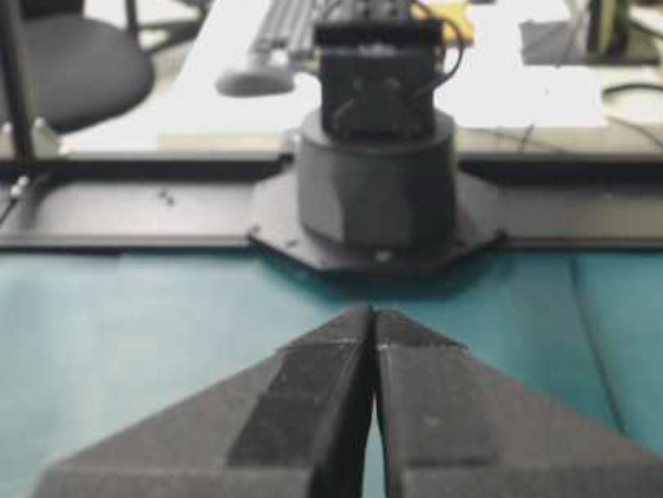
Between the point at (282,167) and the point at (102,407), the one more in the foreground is the point at (102,407).
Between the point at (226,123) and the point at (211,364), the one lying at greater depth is the point at (226,123).
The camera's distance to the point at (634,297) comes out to 0.739 m.
